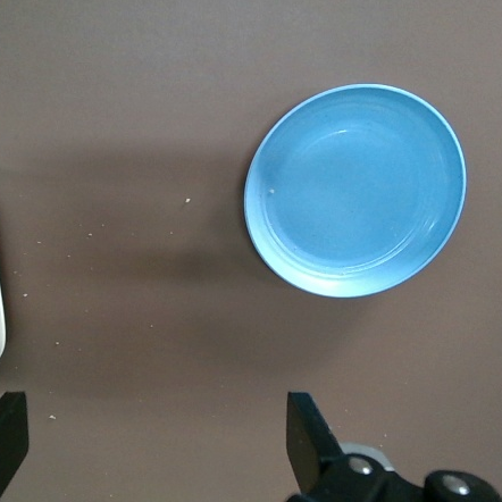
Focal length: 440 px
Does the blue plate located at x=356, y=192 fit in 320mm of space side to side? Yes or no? Yes.
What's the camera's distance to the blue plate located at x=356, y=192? Approximately 415mm.
